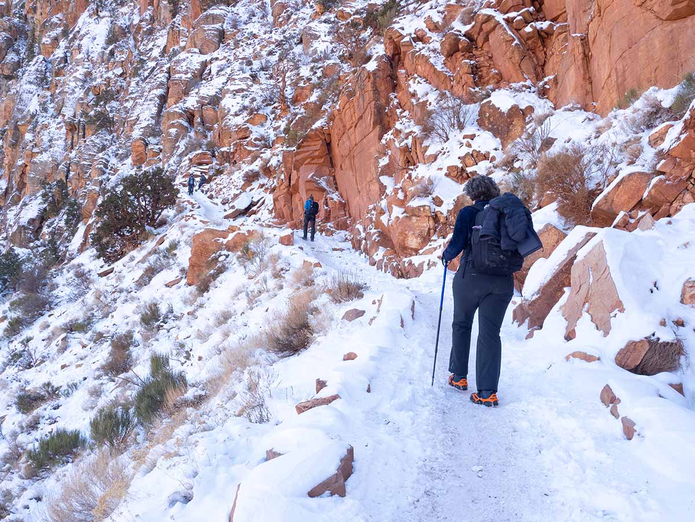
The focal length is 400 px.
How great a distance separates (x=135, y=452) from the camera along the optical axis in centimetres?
431

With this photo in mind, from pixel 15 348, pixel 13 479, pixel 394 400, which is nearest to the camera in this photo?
pixel 394 400

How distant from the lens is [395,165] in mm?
14750

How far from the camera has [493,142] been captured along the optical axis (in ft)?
38.0

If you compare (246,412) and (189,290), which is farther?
(189,290)

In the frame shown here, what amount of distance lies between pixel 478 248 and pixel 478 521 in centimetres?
229

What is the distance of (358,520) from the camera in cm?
216

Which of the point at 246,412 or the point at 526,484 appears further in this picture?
the point at 246,412

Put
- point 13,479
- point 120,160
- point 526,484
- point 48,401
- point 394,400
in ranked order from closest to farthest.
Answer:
point 526,484 < point 394,400 < point 13,479 < point 48,401 < point 120,160

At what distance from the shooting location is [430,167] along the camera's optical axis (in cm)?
1226

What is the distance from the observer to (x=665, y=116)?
7.04m

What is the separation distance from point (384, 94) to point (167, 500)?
54.7 feet

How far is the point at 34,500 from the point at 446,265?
20.8 ft

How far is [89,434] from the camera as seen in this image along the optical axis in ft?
21.8

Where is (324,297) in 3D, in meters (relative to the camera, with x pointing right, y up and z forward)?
(-0.40, -0.64, 6.93)

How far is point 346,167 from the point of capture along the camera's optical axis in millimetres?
18531

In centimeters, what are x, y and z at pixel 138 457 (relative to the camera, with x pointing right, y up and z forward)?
(-208, -195, 393)

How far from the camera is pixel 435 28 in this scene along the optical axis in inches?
635

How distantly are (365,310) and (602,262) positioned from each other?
9.91ft

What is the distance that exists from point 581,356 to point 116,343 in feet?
36.2

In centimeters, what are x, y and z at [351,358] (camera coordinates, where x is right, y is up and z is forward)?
(5, -105, 427)

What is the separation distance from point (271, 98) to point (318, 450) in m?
30.6

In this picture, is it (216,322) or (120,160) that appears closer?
(216,322)
